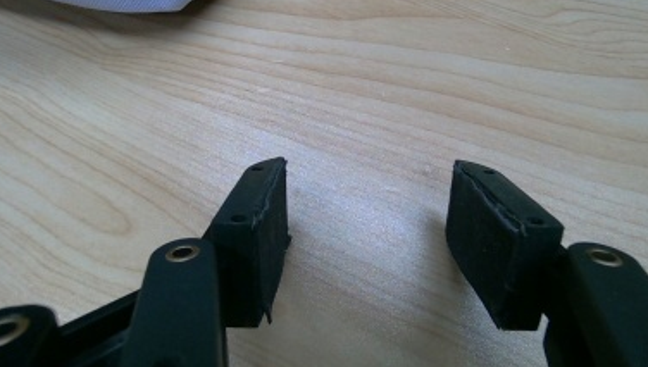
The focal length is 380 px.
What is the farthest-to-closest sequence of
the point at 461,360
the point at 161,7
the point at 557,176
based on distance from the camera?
the point at 161,7, the point at 557,176, the point at 461,360

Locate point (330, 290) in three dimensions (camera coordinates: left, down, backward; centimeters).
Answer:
(-0.2, 2.9, -10.1)

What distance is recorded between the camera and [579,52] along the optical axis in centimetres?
14.2

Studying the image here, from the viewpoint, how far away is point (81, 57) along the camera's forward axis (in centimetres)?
14.6

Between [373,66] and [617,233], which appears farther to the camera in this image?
[373,66]

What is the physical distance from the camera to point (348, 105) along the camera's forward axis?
0.430ft

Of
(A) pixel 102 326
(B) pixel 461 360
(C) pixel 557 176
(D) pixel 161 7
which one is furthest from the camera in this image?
(D) pixel 161 7

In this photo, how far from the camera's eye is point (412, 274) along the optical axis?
4.02 inches

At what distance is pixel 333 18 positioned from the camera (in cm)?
15.4

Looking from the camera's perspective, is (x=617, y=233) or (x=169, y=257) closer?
(x=169, y=257)

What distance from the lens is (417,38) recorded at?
0.147 meters

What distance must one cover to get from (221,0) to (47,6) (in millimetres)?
74

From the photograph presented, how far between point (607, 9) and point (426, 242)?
13.9cm

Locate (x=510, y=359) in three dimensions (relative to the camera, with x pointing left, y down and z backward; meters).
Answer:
(-0.046, 0.044, -0.091)

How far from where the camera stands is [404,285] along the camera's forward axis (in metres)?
0.101

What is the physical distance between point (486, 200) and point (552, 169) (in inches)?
2.31

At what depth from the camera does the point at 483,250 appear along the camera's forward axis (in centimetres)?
7.6

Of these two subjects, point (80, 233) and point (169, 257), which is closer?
point (169, 257)

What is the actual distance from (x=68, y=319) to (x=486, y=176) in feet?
0.361

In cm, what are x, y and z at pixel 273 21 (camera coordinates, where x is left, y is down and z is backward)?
(2.1, -6.7, -15.4)

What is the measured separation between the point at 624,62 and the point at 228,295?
0.540 feet

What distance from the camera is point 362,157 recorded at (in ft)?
0.395
